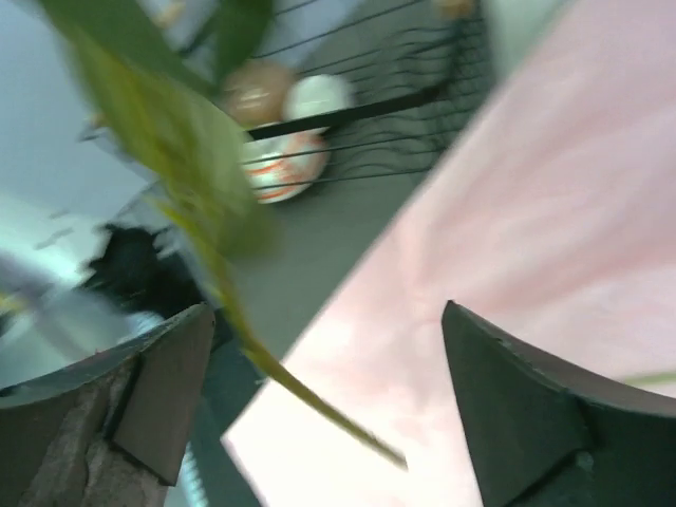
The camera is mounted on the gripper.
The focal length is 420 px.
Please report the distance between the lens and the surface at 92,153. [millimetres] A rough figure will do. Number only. 676
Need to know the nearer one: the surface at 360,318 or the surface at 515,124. surface at 515,124
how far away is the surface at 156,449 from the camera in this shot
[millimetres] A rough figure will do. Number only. 101
